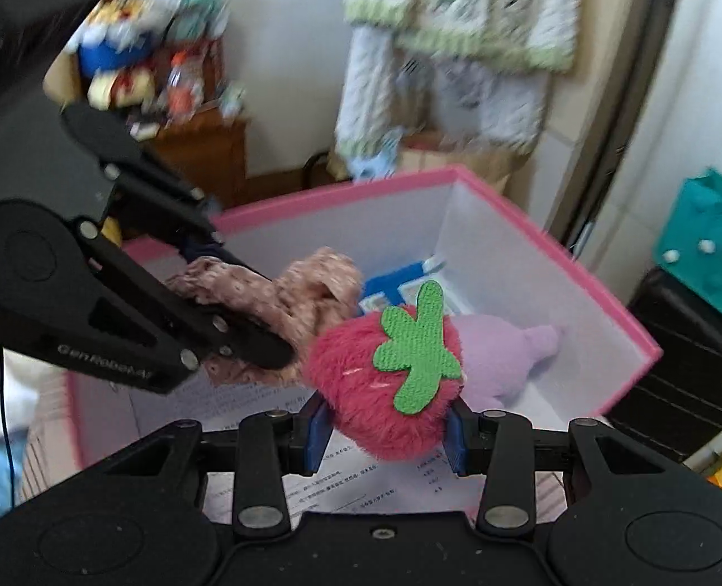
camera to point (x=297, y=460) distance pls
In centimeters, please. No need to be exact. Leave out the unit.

10

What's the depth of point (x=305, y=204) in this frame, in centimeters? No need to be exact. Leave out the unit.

26

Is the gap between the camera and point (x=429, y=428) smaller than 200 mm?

yes

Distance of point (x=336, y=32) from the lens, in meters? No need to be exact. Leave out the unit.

1.20

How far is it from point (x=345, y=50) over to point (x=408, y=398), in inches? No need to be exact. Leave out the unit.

56

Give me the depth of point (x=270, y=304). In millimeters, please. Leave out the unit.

167

